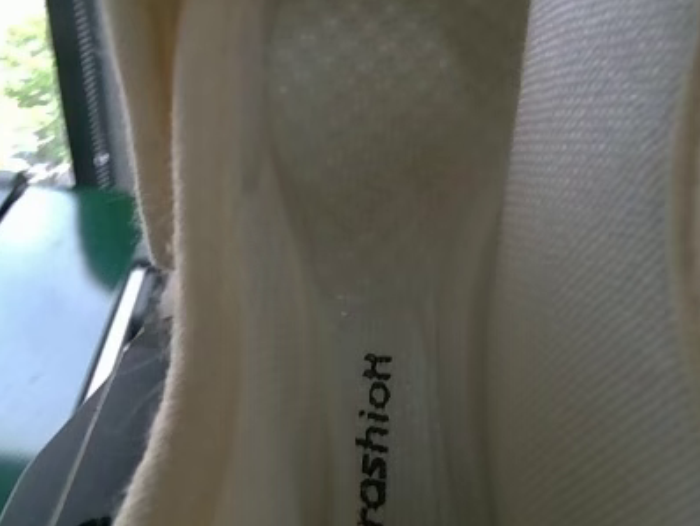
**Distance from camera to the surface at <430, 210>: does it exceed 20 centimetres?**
no

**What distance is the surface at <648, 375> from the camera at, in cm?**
About 7.3 centimetres from the camera.

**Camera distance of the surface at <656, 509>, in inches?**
It's roughly 2.9 inches from the lens.

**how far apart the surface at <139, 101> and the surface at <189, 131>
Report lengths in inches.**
Roughly 0.4 inches.

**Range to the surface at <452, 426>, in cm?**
The surface at <452, 426> sits about 10.1 centimetres away.

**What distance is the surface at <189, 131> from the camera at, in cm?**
Depth: 6.7 centimetres.

